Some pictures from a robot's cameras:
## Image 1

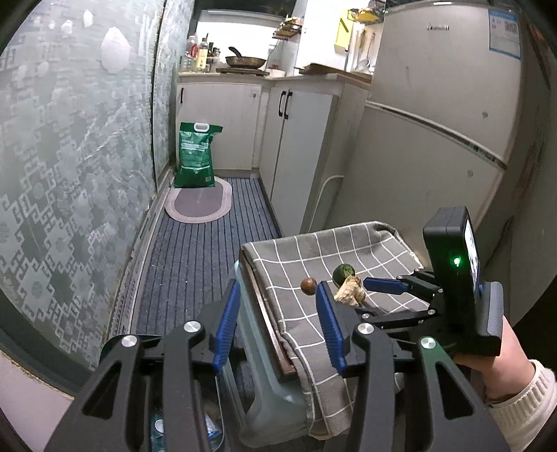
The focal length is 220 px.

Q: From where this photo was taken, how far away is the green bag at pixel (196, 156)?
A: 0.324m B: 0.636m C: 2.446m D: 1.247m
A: D
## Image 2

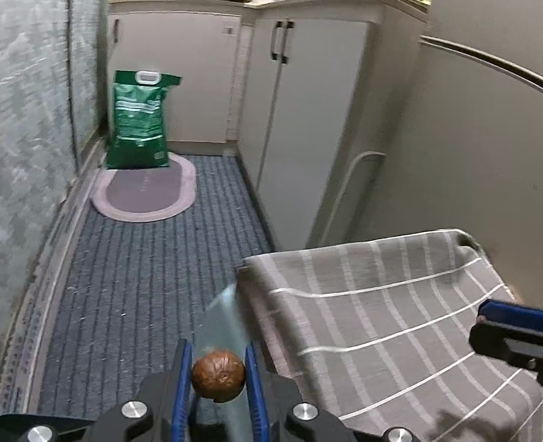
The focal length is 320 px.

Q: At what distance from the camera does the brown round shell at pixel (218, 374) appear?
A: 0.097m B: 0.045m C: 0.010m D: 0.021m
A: A
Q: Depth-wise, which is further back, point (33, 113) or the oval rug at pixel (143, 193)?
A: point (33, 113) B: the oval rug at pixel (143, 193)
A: B
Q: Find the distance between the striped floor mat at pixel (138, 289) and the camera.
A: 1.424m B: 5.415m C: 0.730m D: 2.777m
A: C
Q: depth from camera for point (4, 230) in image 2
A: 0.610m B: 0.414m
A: B
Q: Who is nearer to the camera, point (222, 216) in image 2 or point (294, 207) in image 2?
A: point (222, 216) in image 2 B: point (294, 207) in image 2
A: B
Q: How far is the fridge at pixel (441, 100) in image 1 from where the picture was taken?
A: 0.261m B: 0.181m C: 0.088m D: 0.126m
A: A
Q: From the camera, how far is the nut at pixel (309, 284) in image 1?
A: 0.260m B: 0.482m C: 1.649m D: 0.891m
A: A
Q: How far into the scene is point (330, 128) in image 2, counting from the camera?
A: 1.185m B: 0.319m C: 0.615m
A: C
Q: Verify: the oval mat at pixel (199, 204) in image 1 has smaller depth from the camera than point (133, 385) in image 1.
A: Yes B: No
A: B
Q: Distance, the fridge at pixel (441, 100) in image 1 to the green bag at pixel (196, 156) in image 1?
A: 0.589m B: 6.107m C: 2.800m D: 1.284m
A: D
